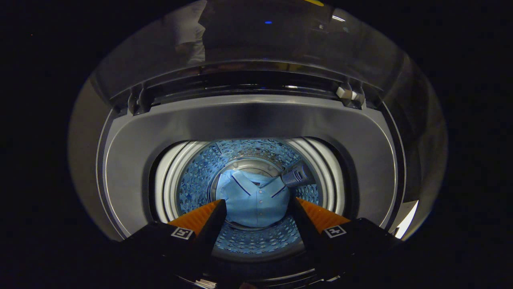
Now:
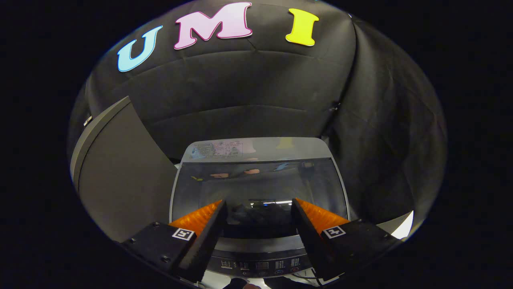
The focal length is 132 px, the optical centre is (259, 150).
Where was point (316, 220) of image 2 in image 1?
on the gripper
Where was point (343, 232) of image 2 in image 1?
on the gripper
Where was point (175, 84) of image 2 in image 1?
out of view
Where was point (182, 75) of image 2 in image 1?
out of view
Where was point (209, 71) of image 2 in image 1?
out of view
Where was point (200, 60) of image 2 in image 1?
out of view
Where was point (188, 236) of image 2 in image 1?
on the gripper
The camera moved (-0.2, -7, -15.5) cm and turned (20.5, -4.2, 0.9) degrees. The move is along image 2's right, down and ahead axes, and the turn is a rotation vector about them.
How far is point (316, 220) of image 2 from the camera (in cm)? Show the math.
Same point in image 1: it moves with the camera, so can't triangulate
Depth ≈ 9.4 cm
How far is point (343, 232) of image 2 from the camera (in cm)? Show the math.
Same point in image 1: it moves with the camera, so can't triangulate
Depth ≈ 5.9 cm
